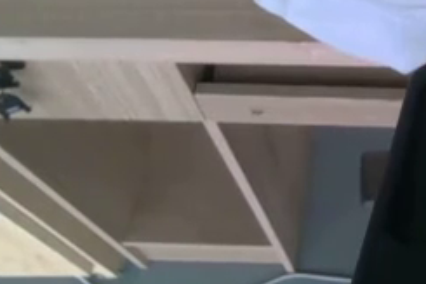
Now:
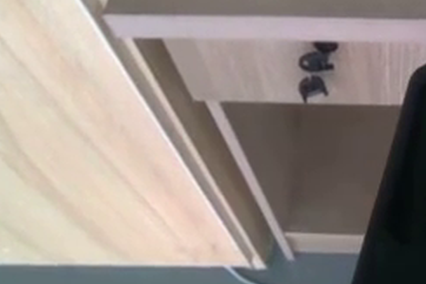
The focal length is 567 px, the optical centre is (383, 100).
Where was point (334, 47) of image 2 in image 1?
[21, 66]
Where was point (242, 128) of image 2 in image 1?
[9, 142]
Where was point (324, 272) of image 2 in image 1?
[177, 281]
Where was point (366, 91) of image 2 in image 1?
[82, 107]
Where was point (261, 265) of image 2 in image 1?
[110, 274]
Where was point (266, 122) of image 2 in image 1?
[75, 133]
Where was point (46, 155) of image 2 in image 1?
out of view
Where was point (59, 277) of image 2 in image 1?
out of view
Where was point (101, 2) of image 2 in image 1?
out of view
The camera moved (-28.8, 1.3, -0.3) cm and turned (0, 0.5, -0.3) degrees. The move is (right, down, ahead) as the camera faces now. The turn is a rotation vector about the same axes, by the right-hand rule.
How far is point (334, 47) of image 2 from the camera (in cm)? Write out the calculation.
Match in image 1: (21, 66)
Lens distortion: small
With the camera's turn undone = (21, 66) rotated by (0, -0.5, 0.3) degrees = (14, 64)
Shift in x = 14 − 334 = -320 px
Pixels from centre = 14 − 383 = -369 px
Depth = (focal length × move right − pixels from centre × move ahead) ÷ shift = (567 × (-28.8) − (-369) × (-0.3)) ÷ (-320) = (-16329.6 − 110.7) ÷ (-320) = -16440.3 ÷ (-320) = 51.4 cm
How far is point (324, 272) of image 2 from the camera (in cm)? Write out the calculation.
Match in image 1: (177, 281)
Lens distortion: small
With the camera's turn undone = (177, 281) rotated by (0, -0.5, 0.3) degrees = (170, 280)
Shift in x = 170 − 324 = -154 px
Pixels from centre = 170 − 383 = -213 px
Depth = (focal length × move right − pixels from centre × move ahead) ÷ shift = (567 × (-28.8) − (-213) × (-0.3)) ÷ (-154) = (-16329.6 − 63.9) ÷ (-154) = -16393.5 ÷ (-154) = 106.5 cm
